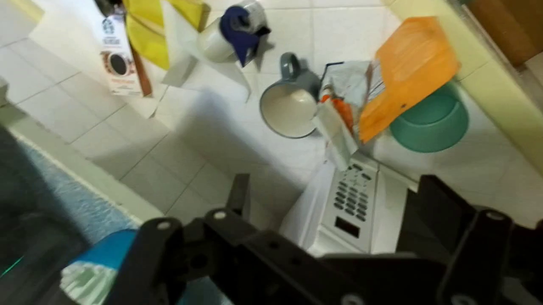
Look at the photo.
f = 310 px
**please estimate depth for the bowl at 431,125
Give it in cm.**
43.9 centimeters

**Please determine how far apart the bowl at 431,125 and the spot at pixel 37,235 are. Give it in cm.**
50.5 centimeters

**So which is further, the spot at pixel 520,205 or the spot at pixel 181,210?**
the spot at pixel 181,210

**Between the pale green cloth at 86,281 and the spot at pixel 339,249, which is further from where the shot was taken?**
the spot at pixel 339,249

